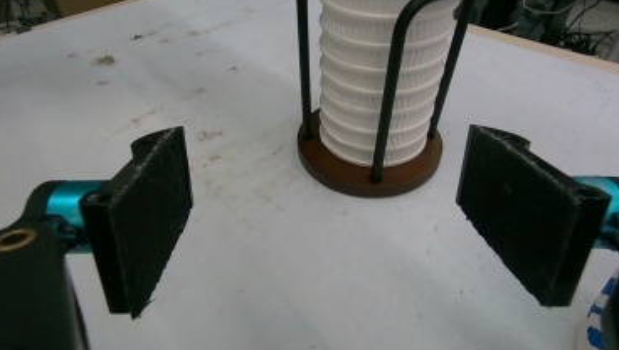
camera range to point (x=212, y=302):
19.2cm
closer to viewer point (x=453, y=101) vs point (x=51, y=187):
point (x=51, y=187)
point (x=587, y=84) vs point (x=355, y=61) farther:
point (x=587, y=84)
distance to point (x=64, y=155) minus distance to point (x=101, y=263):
21.2cm
